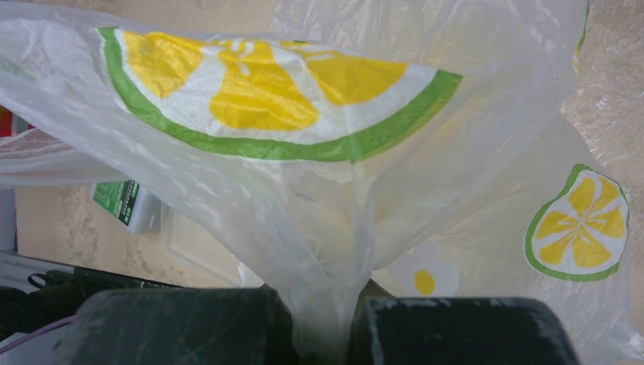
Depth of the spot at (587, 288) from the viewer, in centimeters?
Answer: 24.9 cm.
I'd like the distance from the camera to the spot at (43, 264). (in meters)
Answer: It's 0.586 m away.
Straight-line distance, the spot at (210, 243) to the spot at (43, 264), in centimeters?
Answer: Roughly 40.6 cm in a straight line.
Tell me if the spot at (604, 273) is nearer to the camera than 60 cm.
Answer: Yep
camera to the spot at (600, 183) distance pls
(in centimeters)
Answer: The depth is 24.7 cm.
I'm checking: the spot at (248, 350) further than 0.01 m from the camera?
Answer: Yep
